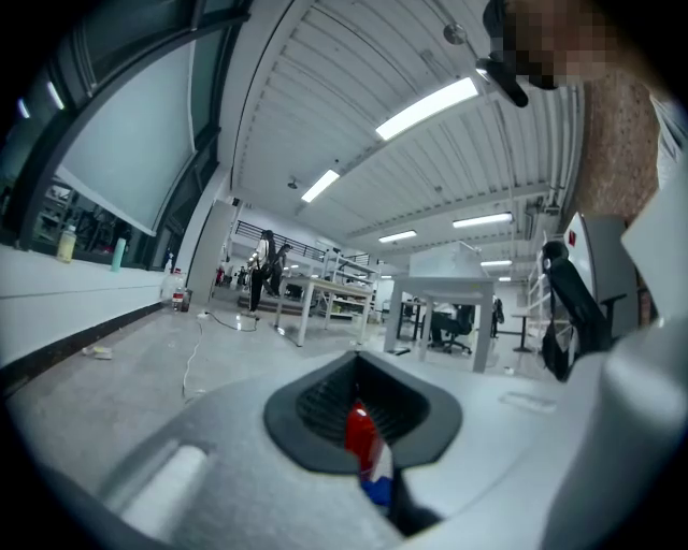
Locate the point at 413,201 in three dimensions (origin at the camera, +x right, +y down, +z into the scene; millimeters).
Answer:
(1241, -1424, 2978)

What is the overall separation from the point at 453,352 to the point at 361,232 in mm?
3589

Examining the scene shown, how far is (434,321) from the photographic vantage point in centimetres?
236.1

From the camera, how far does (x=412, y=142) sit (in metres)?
1.760

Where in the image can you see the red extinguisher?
[360, 427]

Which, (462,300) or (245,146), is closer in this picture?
(462,300)

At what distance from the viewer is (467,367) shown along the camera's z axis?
1410 mm

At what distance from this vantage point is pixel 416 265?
1.123 m

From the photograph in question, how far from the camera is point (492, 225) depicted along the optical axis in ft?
9.611

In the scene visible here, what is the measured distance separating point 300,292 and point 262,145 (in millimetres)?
3700

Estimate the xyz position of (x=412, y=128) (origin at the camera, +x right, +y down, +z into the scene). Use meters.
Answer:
(0.698, -1.651, 1.427)

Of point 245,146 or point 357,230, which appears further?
point 357,230

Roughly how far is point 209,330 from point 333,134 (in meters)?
2.751

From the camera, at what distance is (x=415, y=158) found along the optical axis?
200.7cm

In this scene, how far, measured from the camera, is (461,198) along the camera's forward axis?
2.524 m

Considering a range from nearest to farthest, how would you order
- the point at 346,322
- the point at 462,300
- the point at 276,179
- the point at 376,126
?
the point at 462,300, the point at 376,126, the point at 276,179, the point at 346,322

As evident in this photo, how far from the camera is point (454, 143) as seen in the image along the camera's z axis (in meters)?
1.579

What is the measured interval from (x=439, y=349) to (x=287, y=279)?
2.453 meters
